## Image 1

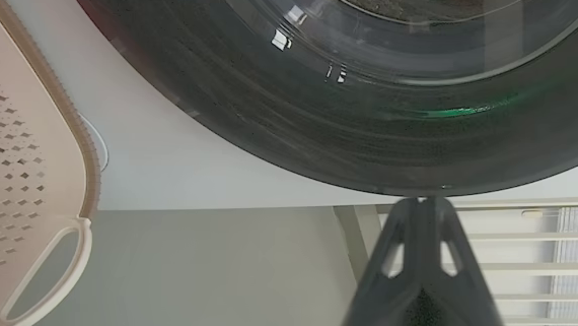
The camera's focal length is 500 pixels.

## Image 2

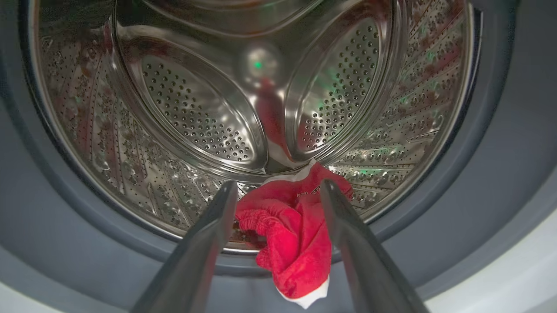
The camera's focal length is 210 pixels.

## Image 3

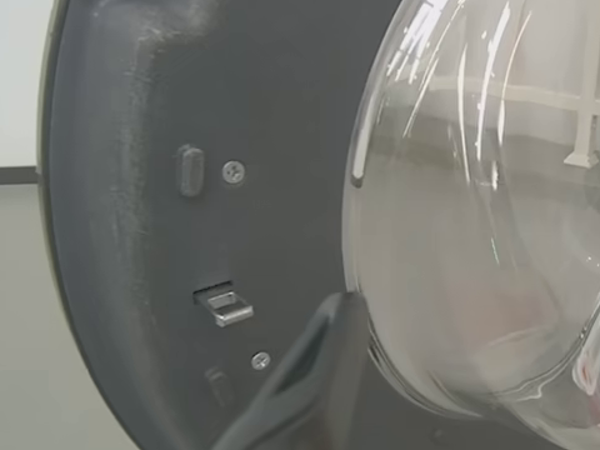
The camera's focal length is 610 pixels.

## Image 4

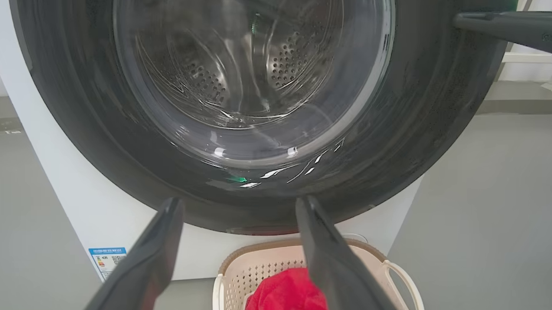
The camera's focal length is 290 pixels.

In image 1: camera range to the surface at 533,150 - 38 cm
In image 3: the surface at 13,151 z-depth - 132 cm
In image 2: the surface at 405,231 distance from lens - 17 cm
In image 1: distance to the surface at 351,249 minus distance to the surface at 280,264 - 56 cm
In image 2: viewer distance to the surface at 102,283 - 16 cm
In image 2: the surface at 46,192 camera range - 16 cm
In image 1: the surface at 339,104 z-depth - 41 cm
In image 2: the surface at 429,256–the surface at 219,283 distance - 18 cm
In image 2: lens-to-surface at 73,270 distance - 15 cm
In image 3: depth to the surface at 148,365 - 23 cm
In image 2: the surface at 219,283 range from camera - 20 cm
